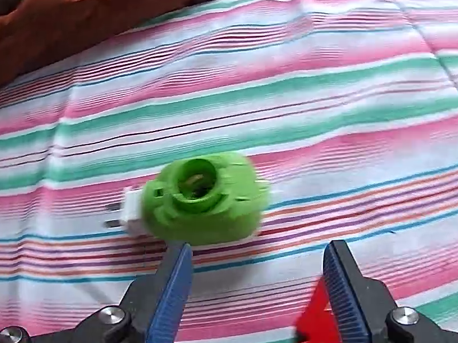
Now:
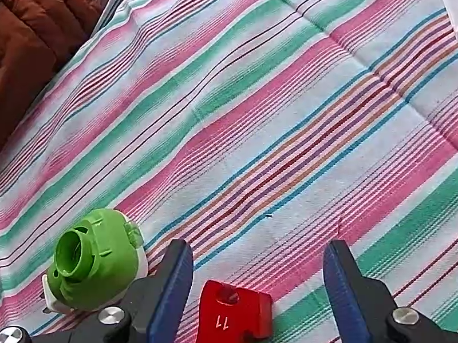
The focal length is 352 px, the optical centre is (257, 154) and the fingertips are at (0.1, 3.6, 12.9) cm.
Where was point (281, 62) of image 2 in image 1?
[431, 113]
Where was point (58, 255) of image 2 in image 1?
[171, 175]
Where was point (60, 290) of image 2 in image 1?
[156, 211]
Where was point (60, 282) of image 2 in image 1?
[162, 203]
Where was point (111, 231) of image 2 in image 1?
[251, 180]
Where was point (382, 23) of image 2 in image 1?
out of view
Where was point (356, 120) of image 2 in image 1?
out of view
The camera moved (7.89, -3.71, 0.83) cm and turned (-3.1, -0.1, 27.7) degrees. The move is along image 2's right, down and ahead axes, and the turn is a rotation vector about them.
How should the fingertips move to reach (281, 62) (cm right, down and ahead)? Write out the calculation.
In image 1: (431, 113)
Lens distortion: too large to triangulate
Depth by eye ≈ 21.9 cm
Right of the camera ≈ 1.6 cm
Down from the camera ≈ -5.9 cm
Offset = (right, down, depth) - fingertips = (1.6, -5.9, 21.9) - (0.1, 3.6, 12.9) = (1.5, -9.5, 9.0) cm
Would closing now pinch that exact spot? no
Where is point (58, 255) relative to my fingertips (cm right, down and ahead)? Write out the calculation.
In image 1: (171, 175)
Lens distortion: too large to triangulate
Depth by eye ≈ 17.0 cm
Right of the camera ≈ -11.2 cm
Down from the camera ≈ 5.7 cm
Offset = (right, down, depth) - fingertips = (-11.2, 5.7, 17.0) - (0.1, 3.6, 12.9) = (-11.3, 2.1, 4.1) cm
Would closing now pinch that exact spot? no
